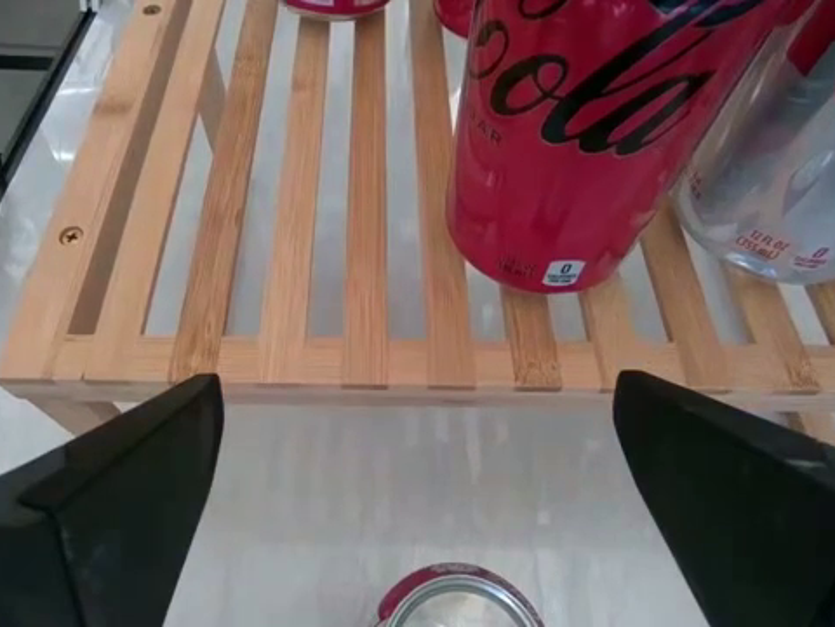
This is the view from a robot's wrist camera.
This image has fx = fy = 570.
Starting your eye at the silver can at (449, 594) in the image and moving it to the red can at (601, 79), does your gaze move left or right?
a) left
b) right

b)

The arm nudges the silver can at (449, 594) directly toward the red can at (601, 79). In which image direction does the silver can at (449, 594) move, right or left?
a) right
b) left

a)

